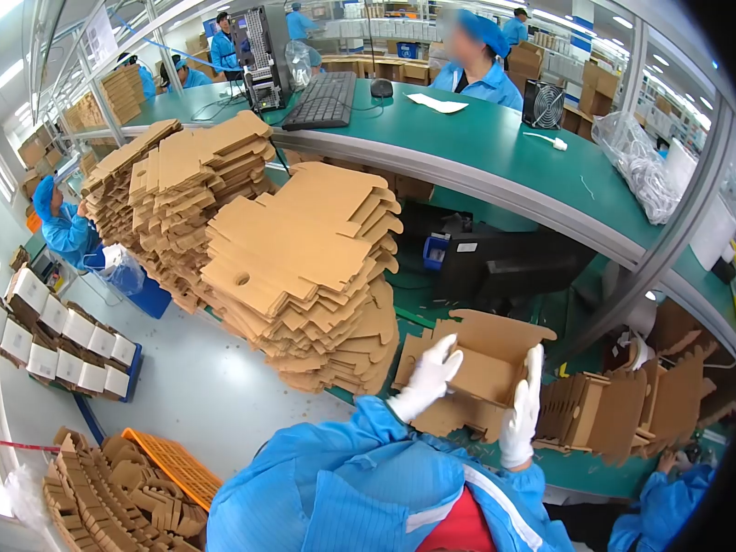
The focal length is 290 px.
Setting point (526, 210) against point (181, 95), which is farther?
point (181, 95)

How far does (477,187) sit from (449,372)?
1.008 ft

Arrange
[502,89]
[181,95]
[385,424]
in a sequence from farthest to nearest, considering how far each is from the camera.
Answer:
1. [181,95]
2. [502,89]
3. [385,424]

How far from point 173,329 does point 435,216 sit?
6.111 feet

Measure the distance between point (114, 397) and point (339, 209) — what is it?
195.8 cm

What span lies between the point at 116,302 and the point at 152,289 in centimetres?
52.9

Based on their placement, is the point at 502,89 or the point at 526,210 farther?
the point at 502,89

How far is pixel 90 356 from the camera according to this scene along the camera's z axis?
3.256 ft

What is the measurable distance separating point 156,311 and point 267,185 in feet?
6.055

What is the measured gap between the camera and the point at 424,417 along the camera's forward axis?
0.560 m

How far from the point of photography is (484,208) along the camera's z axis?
1.080 meters

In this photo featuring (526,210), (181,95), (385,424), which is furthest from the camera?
(181,95)

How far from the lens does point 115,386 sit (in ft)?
3.737

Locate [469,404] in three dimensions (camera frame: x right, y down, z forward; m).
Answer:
(0.242, 0.294, 0.581)

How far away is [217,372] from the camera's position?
151.1 centimetres

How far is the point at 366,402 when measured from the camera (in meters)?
0.405

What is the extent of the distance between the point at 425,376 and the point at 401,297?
17.81 inches

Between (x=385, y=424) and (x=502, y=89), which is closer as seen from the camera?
(x=385, y=424)

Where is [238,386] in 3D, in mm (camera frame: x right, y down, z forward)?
(-757, 671, 1480)

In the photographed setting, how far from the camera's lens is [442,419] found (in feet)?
1.850

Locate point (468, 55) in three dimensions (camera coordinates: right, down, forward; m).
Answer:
(0.451, -0.887, 0.850)

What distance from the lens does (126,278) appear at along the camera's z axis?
4.189 ft

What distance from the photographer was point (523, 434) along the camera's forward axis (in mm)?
320
